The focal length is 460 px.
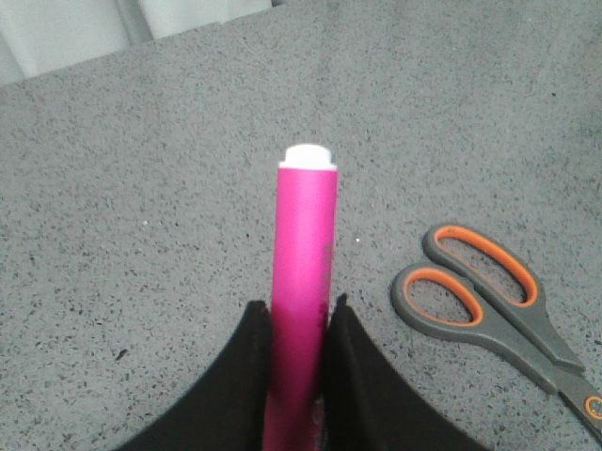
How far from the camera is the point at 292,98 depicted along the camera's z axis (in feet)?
1.260

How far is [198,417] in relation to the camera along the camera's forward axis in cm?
6.8

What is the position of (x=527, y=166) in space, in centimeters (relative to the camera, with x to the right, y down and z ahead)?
(16.5, -2.9, 34.1)

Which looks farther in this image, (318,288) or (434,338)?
(434,338)

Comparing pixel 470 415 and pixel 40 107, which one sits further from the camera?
pixel 40 107

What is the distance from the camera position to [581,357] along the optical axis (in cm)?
24.8

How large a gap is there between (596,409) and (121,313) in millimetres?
244

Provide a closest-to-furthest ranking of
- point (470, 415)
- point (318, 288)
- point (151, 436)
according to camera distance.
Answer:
point (151, 436), point (318, 288), point (470, 415)

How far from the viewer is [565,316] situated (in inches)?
10.42

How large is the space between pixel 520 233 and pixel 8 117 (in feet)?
1.234

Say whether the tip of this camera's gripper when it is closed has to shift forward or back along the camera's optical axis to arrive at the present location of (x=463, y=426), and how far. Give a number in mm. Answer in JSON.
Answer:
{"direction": "forward", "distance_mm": 107}

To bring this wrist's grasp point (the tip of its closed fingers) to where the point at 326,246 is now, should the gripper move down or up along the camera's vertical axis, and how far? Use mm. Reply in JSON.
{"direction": "up", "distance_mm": 24}

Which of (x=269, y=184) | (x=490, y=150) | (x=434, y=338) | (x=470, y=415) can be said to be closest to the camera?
(x=470, y=415)

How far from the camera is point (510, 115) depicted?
0.379 meters

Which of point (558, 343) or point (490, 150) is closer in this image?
point (558, 343)

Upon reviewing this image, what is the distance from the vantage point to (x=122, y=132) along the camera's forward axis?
34.9 cm

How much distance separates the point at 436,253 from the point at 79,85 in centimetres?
31.1

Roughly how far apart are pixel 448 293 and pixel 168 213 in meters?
0.180

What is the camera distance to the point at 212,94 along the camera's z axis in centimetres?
38.3

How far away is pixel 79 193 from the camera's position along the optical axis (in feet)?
1.013

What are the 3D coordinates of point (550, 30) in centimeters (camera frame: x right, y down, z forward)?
(24.9, -17.6, 46.8)

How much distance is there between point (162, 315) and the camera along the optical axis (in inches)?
10.04

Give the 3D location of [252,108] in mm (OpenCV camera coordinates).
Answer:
(-40, -79, 373)

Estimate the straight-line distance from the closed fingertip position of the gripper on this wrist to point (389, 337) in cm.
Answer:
14.8

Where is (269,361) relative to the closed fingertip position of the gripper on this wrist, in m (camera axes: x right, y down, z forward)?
(-0.006, -0.001, -0.021)

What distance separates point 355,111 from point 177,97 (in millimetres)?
145

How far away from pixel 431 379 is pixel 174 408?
0.643 feet
